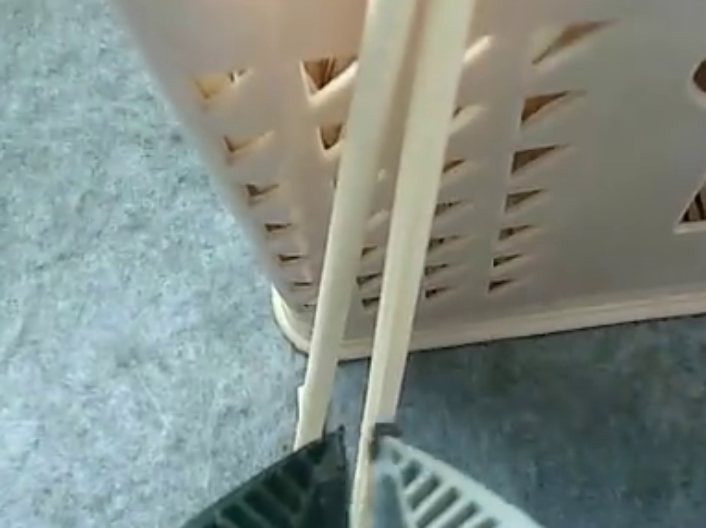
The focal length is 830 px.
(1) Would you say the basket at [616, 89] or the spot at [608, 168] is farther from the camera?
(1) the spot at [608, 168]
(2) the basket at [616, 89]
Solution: (1)
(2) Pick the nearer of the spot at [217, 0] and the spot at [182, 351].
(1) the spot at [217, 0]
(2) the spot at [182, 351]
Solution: (1)
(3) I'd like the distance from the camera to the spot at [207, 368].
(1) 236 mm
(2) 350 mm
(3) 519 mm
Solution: (1)
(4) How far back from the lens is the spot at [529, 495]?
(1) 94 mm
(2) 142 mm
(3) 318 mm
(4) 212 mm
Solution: (4)
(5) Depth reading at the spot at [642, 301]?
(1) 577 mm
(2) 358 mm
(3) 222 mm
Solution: (3)
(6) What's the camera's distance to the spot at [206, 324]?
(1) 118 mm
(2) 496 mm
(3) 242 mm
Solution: (3)
